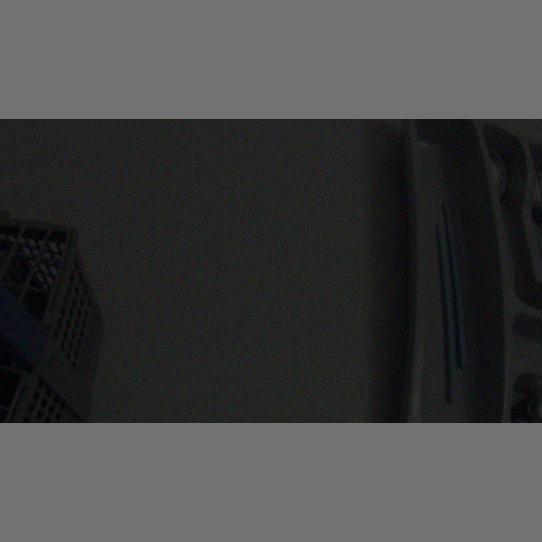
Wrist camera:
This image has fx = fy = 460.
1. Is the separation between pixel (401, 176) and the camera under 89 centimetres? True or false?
true
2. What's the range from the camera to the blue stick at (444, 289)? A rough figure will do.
39 centimetres
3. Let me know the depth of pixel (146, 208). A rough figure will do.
40 centimetres
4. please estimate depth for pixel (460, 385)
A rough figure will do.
35 centimetres
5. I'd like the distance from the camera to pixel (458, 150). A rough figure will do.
48 centimetres
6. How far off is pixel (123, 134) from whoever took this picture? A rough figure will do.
45 centimetres
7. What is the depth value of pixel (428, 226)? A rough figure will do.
44 centimetres
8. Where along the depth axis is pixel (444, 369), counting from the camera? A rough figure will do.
36 centimetres
